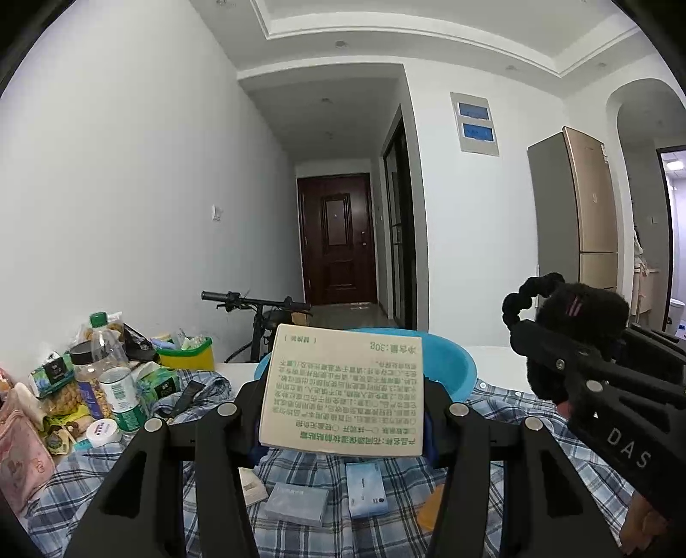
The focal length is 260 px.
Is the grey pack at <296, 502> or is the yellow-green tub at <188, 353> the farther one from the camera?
yellow-green tub
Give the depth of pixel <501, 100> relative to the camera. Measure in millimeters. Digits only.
1391
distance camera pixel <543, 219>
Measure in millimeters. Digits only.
1486
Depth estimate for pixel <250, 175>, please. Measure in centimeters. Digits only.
194.0
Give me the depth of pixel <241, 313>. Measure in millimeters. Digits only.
1714
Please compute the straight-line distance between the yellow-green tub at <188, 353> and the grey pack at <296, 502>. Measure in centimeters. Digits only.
42.0
